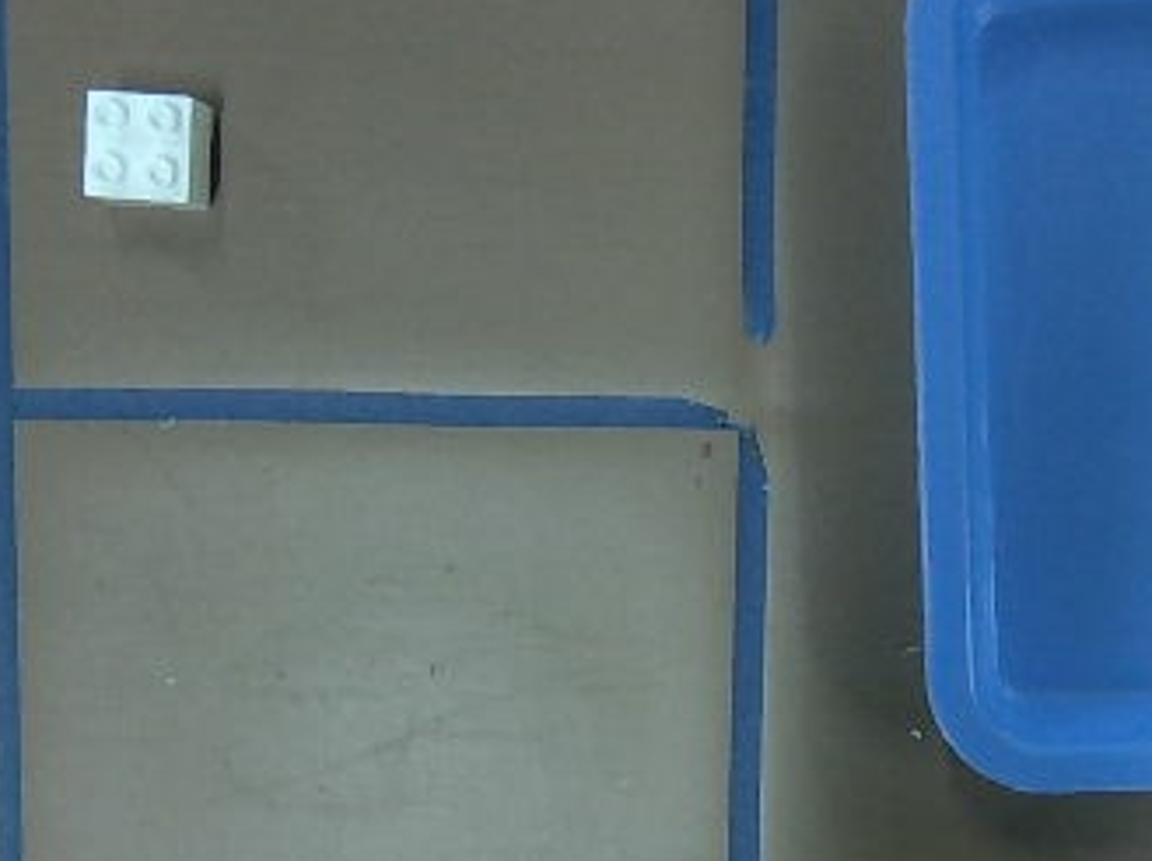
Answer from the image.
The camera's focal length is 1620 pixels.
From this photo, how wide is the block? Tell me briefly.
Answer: That'd be about 36mm.
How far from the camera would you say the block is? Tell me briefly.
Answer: Looks like 493mm.
